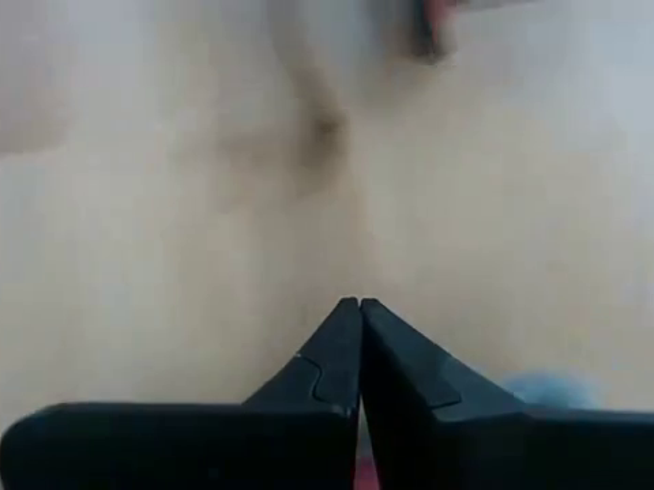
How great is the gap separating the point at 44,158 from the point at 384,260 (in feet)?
0.374

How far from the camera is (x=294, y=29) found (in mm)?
155

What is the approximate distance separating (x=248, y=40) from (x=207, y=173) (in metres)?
0.050

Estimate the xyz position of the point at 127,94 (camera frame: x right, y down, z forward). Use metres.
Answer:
(-0.067, -0.050, 0.144)

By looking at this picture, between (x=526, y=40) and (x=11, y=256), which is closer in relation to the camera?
(x=11, y=256)

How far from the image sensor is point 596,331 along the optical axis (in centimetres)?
14.1

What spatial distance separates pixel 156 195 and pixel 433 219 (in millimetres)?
90

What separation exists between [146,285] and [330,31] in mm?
107

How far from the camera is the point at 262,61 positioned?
0.496 feet

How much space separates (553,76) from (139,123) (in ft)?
0.475

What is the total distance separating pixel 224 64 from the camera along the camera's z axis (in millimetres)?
150

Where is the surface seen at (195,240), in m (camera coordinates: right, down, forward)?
(-0.041, -0.001, 0.137)

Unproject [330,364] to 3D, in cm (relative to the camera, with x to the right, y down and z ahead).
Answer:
(0.0, 2.0, 7.2)

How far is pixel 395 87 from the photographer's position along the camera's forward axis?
0.154 m

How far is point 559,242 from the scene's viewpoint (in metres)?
0.146

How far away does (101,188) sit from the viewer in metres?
0.138

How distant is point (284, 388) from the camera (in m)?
0.064

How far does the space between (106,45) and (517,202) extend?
0.148 meters

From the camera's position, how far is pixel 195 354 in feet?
0.421
